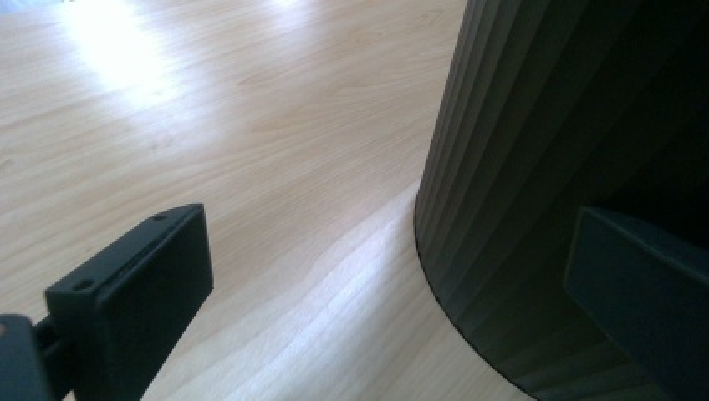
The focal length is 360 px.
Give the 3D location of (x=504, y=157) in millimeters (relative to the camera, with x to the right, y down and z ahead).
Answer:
(42, -12, 102)

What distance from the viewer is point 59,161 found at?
227 mm

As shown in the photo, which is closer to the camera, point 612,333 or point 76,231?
point 612,333

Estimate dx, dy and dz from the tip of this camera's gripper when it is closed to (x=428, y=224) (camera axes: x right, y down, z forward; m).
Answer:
(0.028, 0.005, 0.071)

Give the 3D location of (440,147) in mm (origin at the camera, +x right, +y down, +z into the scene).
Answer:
(38, -24, 162)

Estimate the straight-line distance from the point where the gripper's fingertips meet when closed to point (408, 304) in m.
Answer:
0.09

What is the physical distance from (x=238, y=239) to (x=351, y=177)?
0.08m

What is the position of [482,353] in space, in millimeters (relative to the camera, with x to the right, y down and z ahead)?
(61, 72, 171)

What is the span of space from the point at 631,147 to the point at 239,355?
0.17 meters

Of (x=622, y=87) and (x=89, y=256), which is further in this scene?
(x=89, y=256)

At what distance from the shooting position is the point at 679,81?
64 millimetres

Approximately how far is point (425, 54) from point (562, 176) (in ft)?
0.94

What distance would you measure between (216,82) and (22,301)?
0.624 feet

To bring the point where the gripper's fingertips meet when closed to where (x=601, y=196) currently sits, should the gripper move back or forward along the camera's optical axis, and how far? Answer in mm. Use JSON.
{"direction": "back", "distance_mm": 31}

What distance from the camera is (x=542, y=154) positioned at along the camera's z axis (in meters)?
0.09

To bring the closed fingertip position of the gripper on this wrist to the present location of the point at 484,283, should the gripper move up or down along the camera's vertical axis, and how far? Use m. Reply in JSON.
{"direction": "down", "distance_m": 0.025}

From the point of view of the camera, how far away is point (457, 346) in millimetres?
175

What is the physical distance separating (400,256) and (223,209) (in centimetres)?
10.7

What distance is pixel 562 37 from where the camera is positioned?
76 mm

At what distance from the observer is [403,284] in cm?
19.3

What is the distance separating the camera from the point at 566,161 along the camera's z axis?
0.282ft

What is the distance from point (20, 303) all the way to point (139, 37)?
0.25 m

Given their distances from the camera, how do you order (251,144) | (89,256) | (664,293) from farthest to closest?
1. (251,144)
2. (89,256)
3. (664,293)

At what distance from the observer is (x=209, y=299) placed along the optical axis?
18.1 centimetres

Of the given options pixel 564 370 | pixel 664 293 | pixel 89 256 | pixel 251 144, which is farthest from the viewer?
pixel 251 144

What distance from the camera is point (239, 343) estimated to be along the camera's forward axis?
0.555ft

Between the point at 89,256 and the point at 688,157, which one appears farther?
the point at 89,256
